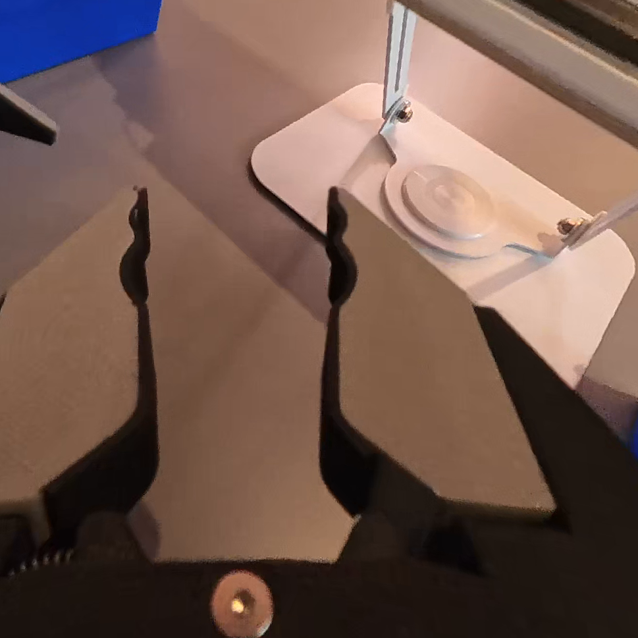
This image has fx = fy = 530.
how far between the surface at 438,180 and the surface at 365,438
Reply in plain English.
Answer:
Around 30.8 centimeters.
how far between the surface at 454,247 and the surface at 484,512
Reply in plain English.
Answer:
Around 27.6 centimeters.
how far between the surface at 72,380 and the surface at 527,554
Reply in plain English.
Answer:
Around 6.1 centimeters.
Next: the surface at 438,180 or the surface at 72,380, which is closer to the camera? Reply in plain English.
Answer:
The surface at 72,380 sits closer.
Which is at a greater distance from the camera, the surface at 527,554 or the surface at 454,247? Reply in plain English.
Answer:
Probably the surface at 454,247.
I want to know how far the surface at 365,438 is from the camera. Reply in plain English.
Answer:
Looks like 7.4 centimeters.
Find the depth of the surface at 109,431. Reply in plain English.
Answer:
The surface at 109,431 sits about 7.0 centimeters away.
